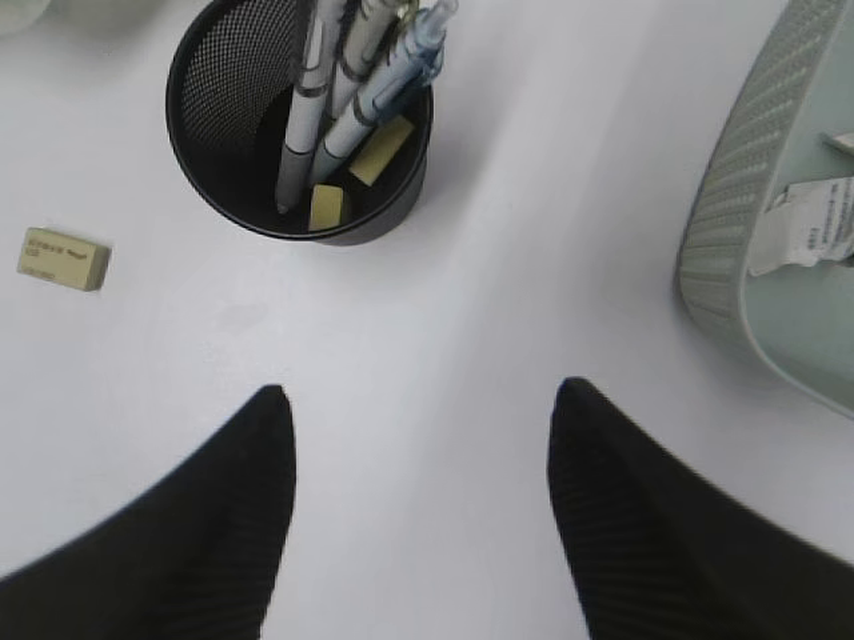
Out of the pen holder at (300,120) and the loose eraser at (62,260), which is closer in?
pen holder
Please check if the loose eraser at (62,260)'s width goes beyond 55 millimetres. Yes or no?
No.
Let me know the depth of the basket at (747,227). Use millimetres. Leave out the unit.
217
